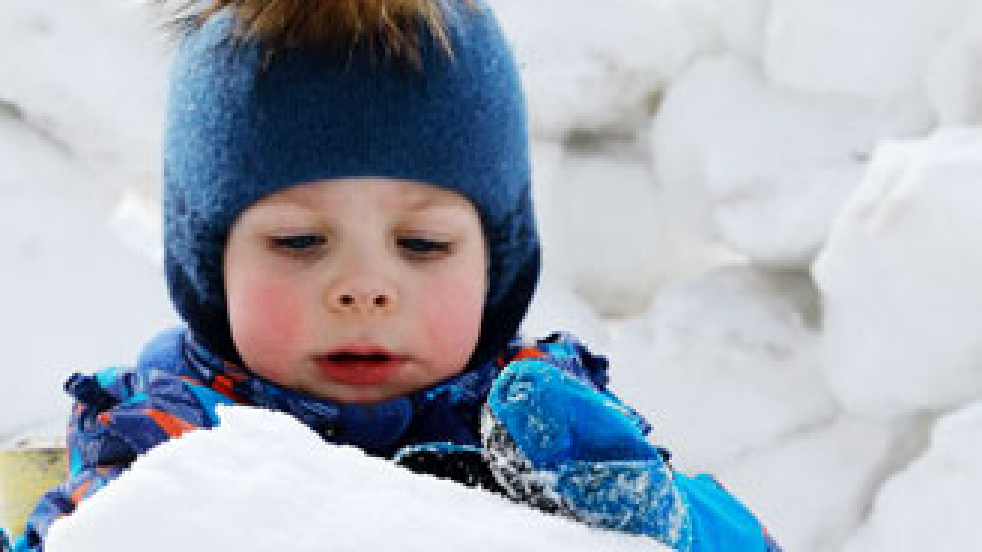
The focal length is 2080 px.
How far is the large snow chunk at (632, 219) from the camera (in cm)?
306.4
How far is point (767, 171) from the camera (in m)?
2.861
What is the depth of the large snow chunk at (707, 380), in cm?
288.3
